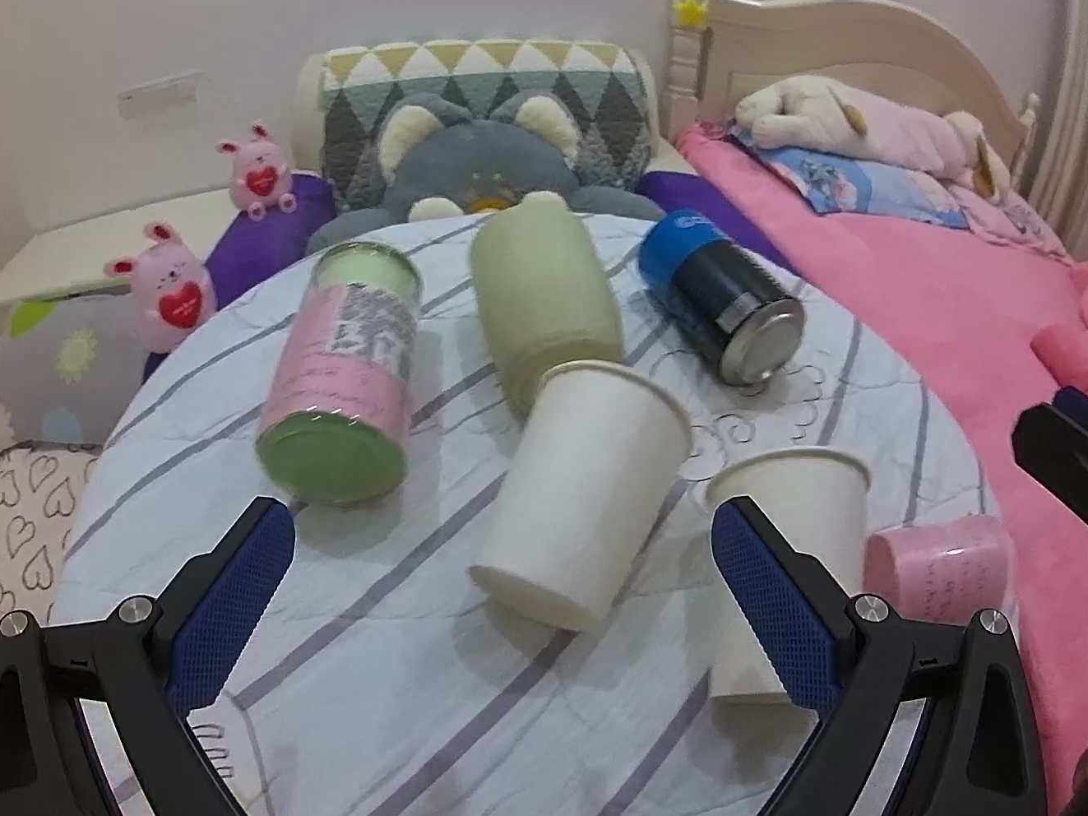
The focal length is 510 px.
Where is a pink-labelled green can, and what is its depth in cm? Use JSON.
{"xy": [339, 390], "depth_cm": 19.2}
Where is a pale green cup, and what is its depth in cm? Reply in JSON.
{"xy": [544, 299], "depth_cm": 24.3}
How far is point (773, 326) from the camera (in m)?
0.247
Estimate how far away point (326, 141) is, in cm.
89.5
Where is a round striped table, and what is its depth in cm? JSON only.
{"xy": [429, 720], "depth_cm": 14.9}
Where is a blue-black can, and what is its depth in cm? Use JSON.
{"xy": [724, 299], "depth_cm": 26.1}
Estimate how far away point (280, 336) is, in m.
0.311
